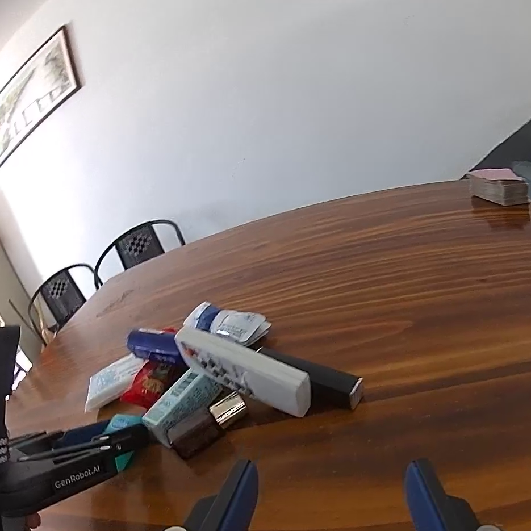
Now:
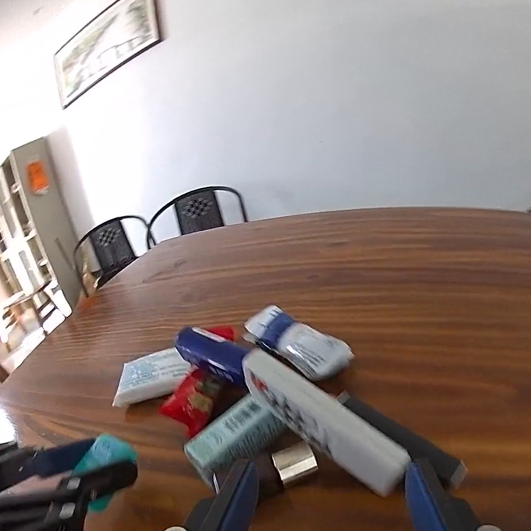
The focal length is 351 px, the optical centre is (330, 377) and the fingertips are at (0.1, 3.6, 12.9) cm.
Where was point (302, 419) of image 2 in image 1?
[226, 371]
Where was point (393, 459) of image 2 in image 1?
[296, 381]
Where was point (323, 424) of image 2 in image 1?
[242, 370]
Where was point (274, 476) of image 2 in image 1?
[211, 421]
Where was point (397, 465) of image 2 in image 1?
[299, 384]
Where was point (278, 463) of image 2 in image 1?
[215, 412]
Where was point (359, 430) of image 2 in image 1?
[269, 365]
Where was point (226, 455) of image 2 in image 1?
[174, 414]
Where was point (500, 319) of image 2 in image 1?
[400, 273]
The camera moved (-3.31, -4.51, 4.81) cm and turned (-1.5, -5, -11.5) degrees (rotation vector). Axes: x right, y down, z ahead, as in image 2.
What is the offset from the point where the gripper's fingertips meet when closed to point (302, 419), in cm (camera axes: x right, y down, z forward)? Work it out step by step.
Same point in image 1: (226, 371)
Lens distortion: small
With the camera's turn undone = (226, 371) rotated by (1.5, 5, 11.5) degrees = (262, 345)
Parallax in y = 345 - 419 = -74 px
Pixels from centre = 345 - 377 = -32 px
Depth = (focal length * move down - pixels from centre * move ahead) / parallax = (351 * (-4.51) - (-32) * 4.81) / (-74) = (-1583.01 - (-153.92)) / (-74) = -1429.09 / (-74) = 19.3 cm
Right of the camera = (x - centre x) * depth / focal length = (302 - 330) * 19.3 / 351 = -1.5 cm
Down from the camera = (y - centre y) * depth / focal length = (419 - 377) * 19.3 / 351 = 2.3 cm
From the fingertips = (right, down, depth) - fingertips = (-1.5, 2.3, 19.3) - (0.1, 3.6, 12.9) = (-1.6, -1.3, 6.4) cm
Would closing now pinch that exact spot? no
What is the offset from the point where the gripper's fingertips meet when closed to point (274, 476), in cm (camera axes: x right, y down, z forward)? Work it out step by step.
Same point in image 1: (211, 421)
Lens distortion: small
With the camera's turn undone = (211, 421) rotated by (1.5, 5, 11.5) degrees = (239, 390)
Parallax in y = 390 - 476 = -86 px
Pixels from centre = 390 - 377 = 13 px
Depth = (focal length * move down - pixels from centre * move ahead) / parallax = (351 * (-4.51) - 13 * 4.81) / (-86) = (-1583.01 - 62.53) / (-86) = -1645.54 / (-86) = 19.1 cm
Right of the camera ≈ -3.2 cm
Down from the camera ≈ 5.6 cm
From the fingertips = (right, down, depth) - fingertips = (-3.2, 5.6, 19.1) - (0.1, 3.6, 12.9) = (-3.3, 2.0, 6.2) cm
Would closing now pinch that exact spot? no
